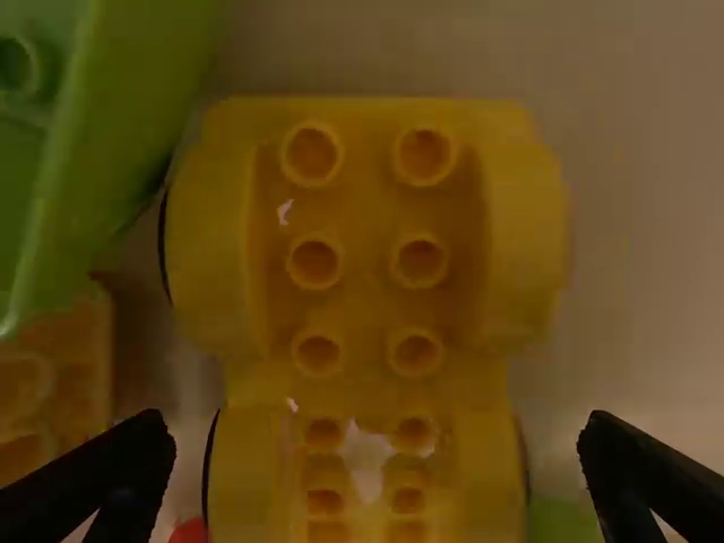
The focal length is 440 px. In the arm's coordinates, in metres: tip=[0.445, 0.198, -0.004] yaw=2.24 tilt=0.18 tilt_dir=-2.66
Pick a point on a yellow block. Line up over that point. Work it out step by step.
Yellow block: pixel (368, 248)
Going straight down, the gripper lands at: (374, 435)
Error right in the image ≈ -0.001 m
Error up in the image ≈ 0.043 m
Image right, in the arm's axes = (cos(yaw), sin(yaw)) = (cos(2.24), sin(2.24)) = (-0.620, 0.784)
Image up, in the arm's axes = (-sin(yaw), cos(yaw)) = (-0.784, -0.620)
Move = error right × image right + error up × image up = -0.001 × (-0.620, 0.784) + 0.043 × (-0.784, -0.620) = (-0.033, -0.027) m
Target = tip + move = (0.445, 0.198) + (-0.033, -0.027) = (0.412, 0.171) m
Distance to move = √((-0.033)² + (-0.027)²) = 0.043 m
Lined up before moving (within 0.02 m)? 0.043 ≥ 0.02, so no
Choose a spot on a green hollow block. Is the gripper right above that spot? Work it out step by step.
Green hollow block: pixel (102, 74)
Going straight down, the gripper lands at: (374, 435)
Error right in the image ≈ -0.028 m
Error up in the image ≈ 0.067 m
Image right, in the arm's axes = (cos(yaw), sin(yaw)) = (cos(2.24), sin(2.24)) = (-0.620, 0.784)
Image up, in the arm's axes = (-sin(yaw), cos(yaw)) = (-0.784, -0.620)
Move = error right × image right + error up × image up = -0.028 × (-0.620, 0.784) + 0.067 × (-0.784, -0.620) = (-0.035, -0.063) m
Target = tip + move = (0.445, 0.198) + (-0.035, -0.063) = (0.410, 0.135) m
Distance to move = √((-0.035)² + (-0.063)²) = 0.072 m
Lined up (within 0.02 m)? 0.072 ≥ 0.02, so no
